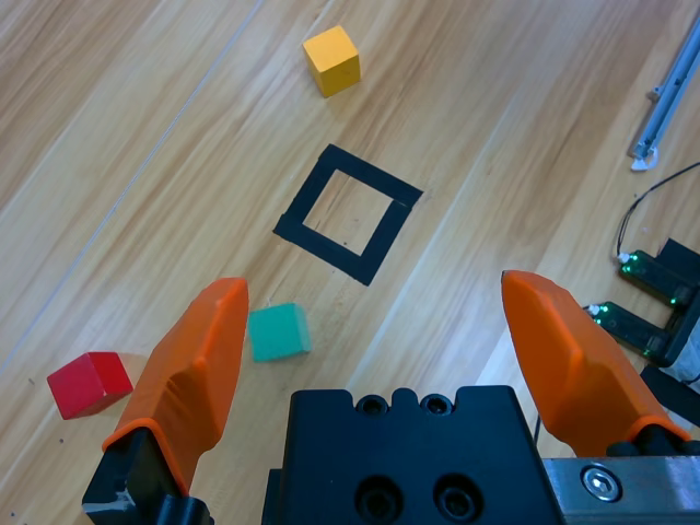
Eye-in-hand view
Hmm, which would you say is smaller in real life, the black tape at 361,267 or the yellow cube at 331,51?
The yellow cube
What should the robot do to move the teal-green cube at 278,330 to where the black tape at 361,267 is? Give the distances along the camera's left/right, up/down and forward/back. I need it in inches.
Right by 2.6 inches, then up by 2.0 inches, then forward by 1.8 inches
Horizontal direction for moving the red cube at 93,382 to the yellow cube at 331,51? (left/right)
Right
